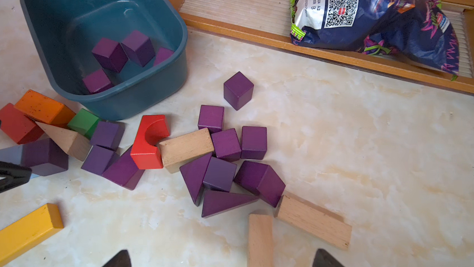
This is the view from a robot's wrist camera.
> From the camera's view, the tan block at pixel <187, 148> is not on which side of the green block at pixel <83, 122>: right or left?
left
> If the tan block at pixel <187, 148> were nudged slightly to the left in the image, would the gap between it and the green block at pixel <83, 122> in the photo shrink?
yes
> In the camera image, does the red arch fail to be on the gripper's right?
yes
> Tapping the red arch on its left edge sends it which way, away from the centre or toward the centre of the image?
toward the centre
